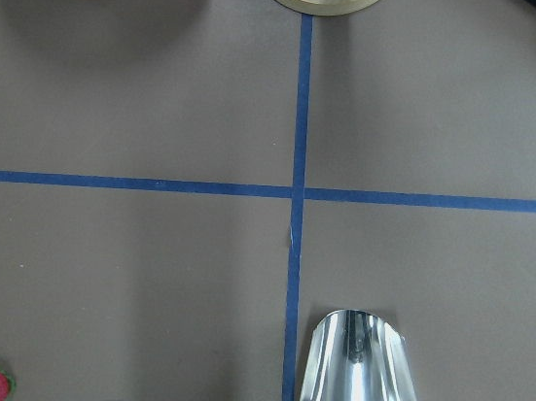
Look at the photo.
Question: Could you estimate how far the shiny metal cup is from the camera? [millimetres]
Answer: 366 millimetres or so.

